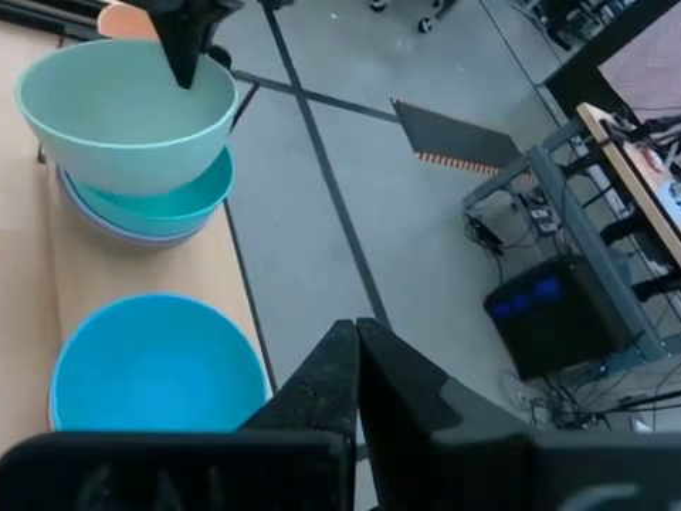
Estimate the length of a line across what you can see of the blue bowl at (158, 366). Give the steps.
Real size ~ 14.2 cm
Edge pixels: (59, 361), (260, 364)
Size in the image = sqrt((260 - 59)**2 + (364 - 361)**2) = 201 px
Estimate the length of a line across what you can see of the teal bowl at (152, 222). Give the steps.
Real size ~ 11.7 cm
Edge pixels: (98, 214), (231, 185)
Size in the image = sqrt((231 - 98)**2 + (214 - 185)**2) = 136 px
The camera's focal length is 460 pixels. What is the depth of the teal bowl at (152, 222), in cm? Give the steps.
Depth = focal length * real size / size in the image = 460 * 11.7 / 136 = 39.6 cm
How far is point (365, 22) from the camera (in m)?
3.250
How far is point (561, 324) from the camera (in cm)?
209.0
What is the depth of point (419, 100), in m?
3.111
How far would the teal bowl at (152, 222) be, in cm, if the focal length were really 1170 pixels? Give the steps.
Depth = focal length * real size / size in the image = 1170 * 11.7 / 136 = 100.7 cm
